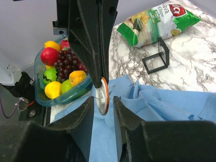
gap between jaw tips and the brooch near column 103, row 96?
about 0.9 centimetres
